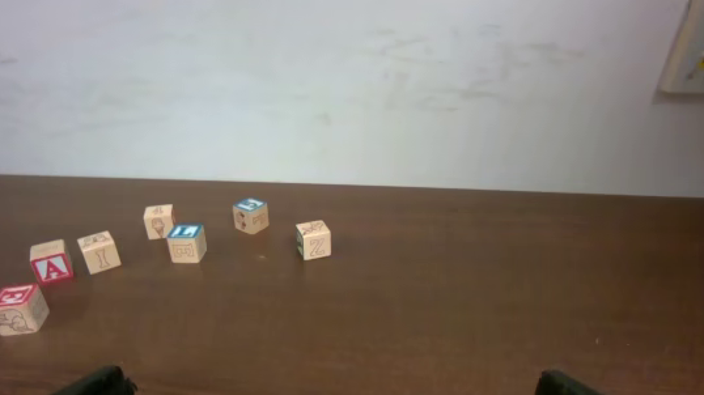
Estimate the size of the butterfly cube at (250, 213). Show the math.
True size ~ 4.3 cm
Edge pixels: (249, 198), (252, 233)
Size in pixels = sqrt((252 - 249)**2 + (233 - 198)**2) = 35 px
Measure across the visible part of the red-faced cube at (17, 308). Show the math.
True size ~ 4.0 cm
Edge pixels: (14, 287), (21, 333)
Size in pixels = sqrt((21 - 14)**2 + (333 - 287)**2) = 47 px
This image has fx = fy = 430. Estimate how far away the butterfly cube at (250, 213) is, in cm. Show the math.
Distance from the camera = focal length * true size / size in pixels = 430 * 4.3 / 35 = 52.8 cm
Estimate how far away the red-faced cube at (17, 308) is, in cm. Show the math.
Distance from the camera = focal length * true size / size in pixels = 430 * 4.0 / 47 = 36.6 cm
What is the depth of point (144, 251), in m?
0.472
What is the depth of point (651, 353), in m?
0.331
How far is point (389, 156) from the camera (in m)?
0.603
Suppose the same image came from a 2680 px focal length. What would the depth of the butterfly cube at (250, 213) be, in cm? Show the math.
Distance from the camera = focal length * true size / size in pixels = 2680 * 4.3 / 35 = 329.3 cm
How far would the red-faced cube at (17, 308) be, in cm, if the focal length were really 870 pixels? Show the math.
Distance from the camera = focal length * true size / size in pixels = 870 * 4.0 / 47 = 74.0 cm
